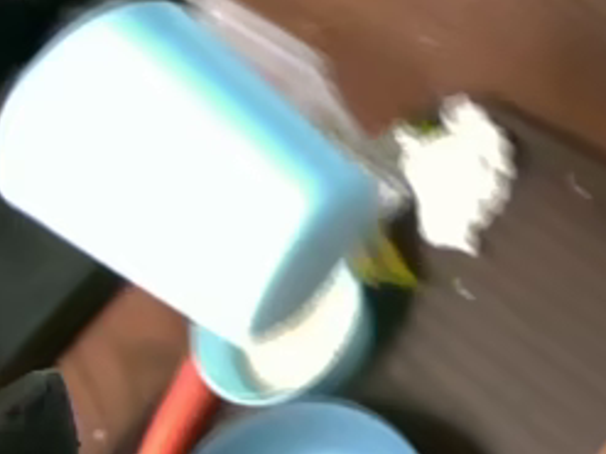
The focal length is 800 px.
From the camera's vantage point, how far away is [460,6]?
0.656 meters

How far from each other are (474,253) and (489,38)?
0.647 feet

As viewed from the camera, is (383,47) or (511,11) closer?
(511,11)

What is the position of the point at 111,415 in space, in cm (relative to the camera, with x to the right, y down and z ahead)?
(-13.3, 13.5, 62.7)

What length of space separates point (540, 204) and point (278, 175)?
1.145ft

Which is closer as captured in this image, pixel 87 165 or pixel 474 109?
pixel 87 165

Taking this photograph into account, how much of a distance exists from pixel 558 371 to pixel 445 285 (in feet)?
0.325

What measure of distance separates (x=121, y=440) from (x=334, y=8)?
40.3 centimetres

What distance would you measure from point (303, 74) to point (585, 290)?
0.246m

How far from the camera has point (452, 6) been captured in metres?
0.661

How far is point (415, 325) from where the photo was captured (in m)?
0.530

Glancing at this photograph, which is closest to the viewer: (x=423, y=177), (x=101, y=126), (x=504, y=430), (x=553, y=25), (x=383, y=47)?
(x=101, y=126)

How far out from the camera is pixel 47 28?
10.48 inches

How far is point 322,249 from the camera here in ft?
0.746

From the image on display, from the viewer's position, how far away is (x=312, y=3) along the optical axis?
75.5 centimetres

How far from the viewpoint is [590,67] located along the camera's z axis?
1.835 feet

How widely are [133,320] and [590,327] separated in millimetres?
359

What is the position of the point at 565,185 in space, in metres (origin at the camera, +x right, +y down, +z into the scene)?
(0.178, -0.027, 0.520)

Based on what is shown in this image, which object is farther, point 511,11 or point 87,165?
point 511,11

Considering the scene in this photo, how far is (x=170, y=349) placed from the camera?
630 millimetres

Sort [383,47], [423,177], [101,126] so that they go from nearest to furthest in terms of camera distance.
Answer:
[101,126]
[423,177]
[383,47]

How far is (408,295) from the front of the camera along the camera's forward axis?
0.544 m

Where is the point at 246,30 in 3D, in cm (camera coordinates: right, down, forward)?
(-4.3, -15.7, 64.2)
